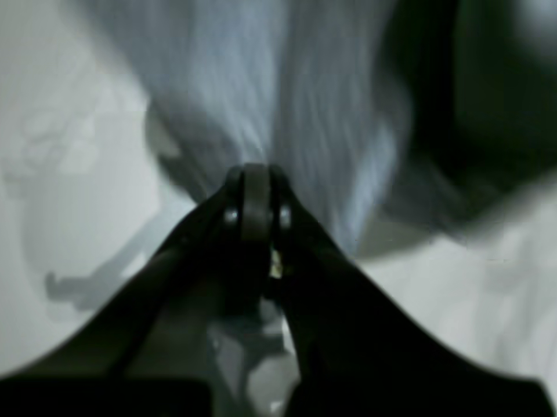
**Question:** depth check: the surface at (498, 238) vs the surface at (9, 327), which is farther
**Answer:** Probably the surface at (498, 238).

**Question:** Could you estimate how far the surface at (47, 143) is from the camera?
**Answer:** That's 0.182m.

**Question:** The surface at (540, 254) is how far from the camera?
**Answer:** 0.221m from the camera.

